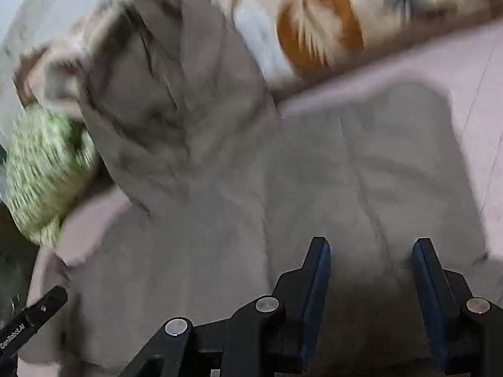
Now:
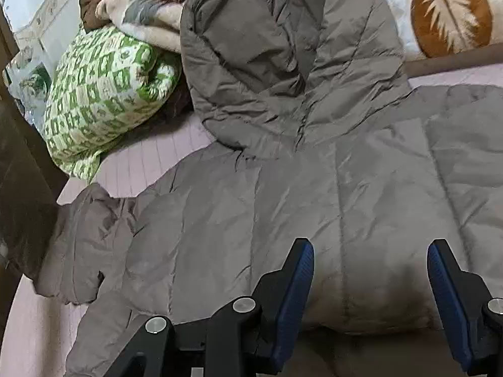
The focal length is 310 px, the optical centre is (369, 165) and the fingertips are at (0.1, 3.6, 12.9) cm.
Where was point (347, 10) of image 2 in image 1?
[200, 59]
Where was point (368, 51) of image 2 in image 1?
[226, 92]
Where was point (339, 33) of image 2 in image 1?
[198, 83]
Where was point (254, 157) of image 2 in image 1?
[157, 216]
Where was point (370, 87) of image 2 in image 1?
[231, 128]
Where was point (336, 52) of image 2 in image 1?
[199, 101]
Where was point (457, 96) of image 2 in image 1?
[311, 121]
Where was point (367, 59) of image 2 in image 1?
[226, 100]
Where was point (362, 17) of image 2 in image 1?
[214, 62]
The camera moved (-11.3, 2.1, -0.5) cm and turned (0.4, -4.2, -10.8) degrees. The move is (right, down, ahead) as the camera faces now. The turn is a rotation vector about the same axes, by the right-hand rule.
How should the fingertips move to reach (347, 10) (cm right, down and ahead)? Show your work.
Same point in image 1: (200, 59)
Lens distortion: too large to triangulate
Estimated depth ≈ 30.3 cm
Right of the camera ≈ -2.3 cm
Down from the camera ≈ -16.7 cm
Offset = (right, down, depth) − fingertips = (-2.3, -16.7, 30.3) − (0.1, 3.6, 12.9) = (-2.4, -20.3, 17.4) cm
Would closing now pinch that exact spot? no
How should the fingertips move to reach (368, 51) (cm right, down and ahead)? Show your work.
Same point in image 1: (226, 92)
Lens distortion: too large to triangulate
Estimated depth ≈ 31.6 cm
Right of the camera ≈ -0.1 cm
Down from the camera ≈ -12.2 cm
Offset = (right, down, depth) − fingertips = (-0.1, -12.2, 31.6) − (0.1, 3.6, 12.9) = (-0.2, -15.8, 18.7) cm
Would closing now pinch that exact spot? no
